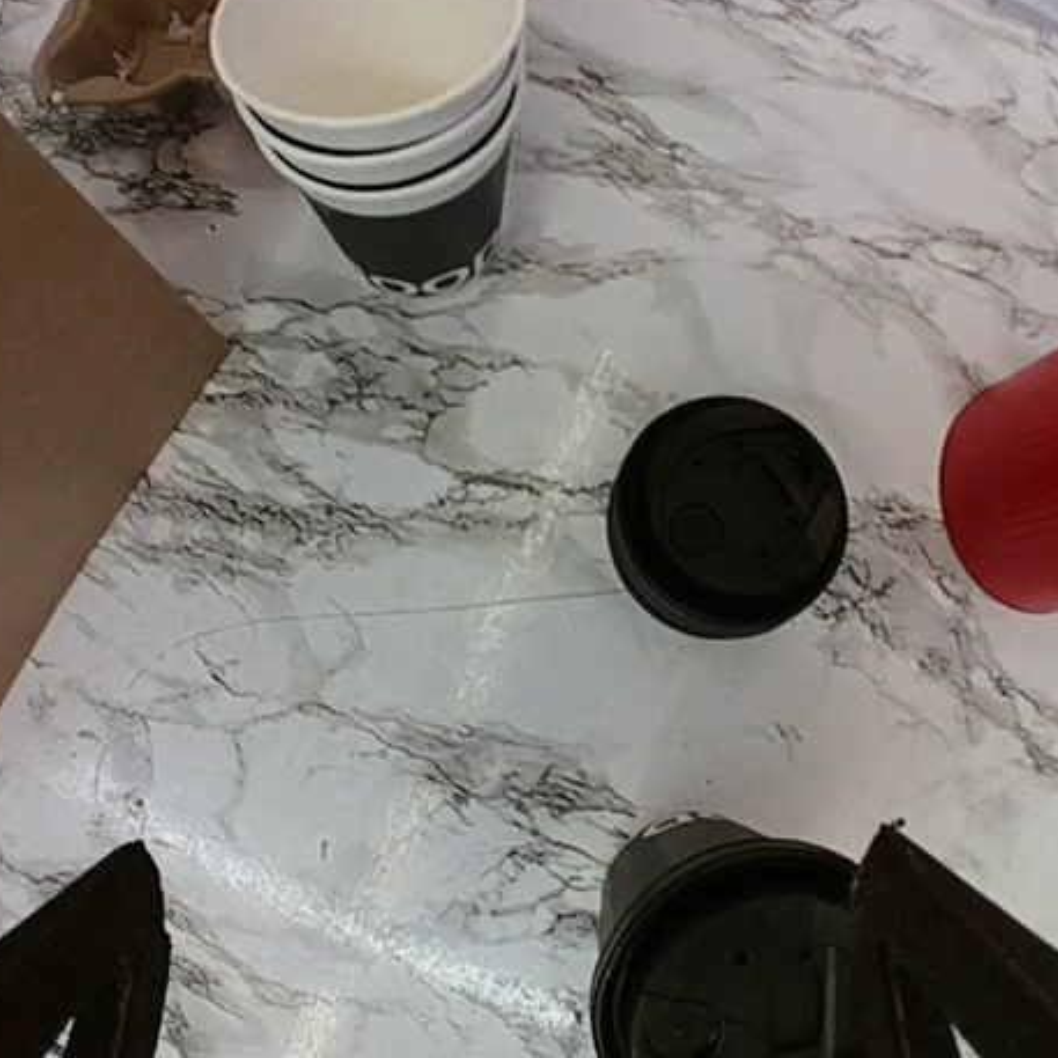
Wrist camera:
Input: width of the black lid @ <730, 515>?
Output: around 8.5 cm
